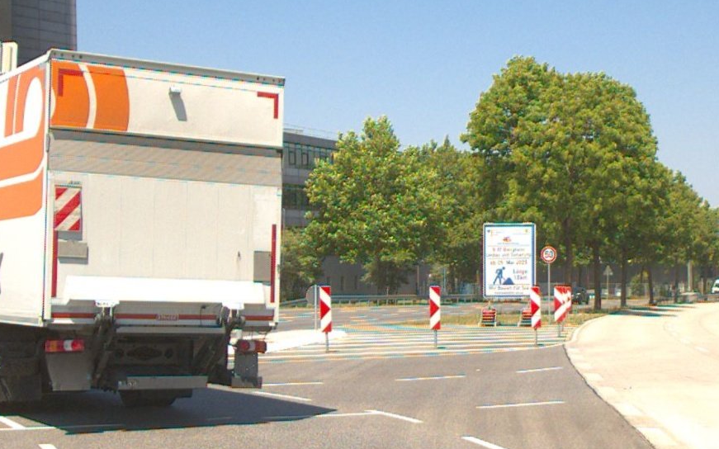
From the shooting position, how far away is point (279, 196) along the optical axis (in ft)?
45.7

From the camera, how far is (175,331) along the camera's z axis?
13.5 m

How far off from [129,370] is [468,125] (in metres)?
62.0

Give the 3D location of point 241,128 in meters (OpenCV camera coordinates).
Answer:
(-1.20, -0.94, 13.76)

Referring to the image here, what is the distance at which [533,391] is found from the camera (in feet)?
62.5

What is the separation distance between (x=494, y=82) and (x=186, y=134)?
6072cm

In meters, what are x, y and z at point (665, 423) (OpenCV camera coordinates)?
(3.43, 2.12, 14.71)

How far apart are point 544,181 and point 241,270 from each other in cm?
5724

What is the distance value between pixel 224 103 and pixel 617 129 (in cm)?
5854

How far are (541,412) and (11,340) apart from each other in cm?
615

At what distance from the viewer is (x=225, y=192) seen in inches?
536

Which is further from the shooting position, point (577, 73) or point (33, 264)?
point (577, 73)

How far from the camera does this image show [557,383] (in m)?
20.7

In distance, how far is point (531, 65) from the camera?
75.0 metres

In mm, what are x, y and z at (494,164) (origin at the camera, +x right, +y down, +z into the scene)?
(7375, -3121, 72991)

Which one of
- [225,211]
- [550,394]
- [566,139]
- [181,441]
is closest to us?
[181,441]

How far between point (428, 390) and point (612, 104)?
5343 cm

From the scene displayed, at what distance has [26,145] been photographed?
545 inches

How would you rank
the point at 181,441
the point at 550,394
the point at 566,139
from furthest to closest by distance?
the point at 566,139 → the point at 550,394 → the point at 181,441

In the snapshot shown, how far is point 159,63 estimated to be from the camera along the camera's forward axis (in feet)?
44.0

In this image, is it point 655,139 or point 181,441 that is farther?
point 655,139

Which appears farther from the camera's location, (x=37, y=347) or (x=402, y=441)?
(x=37, y=347)

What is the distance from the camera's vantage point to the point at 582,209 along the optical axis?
7132 centimetres
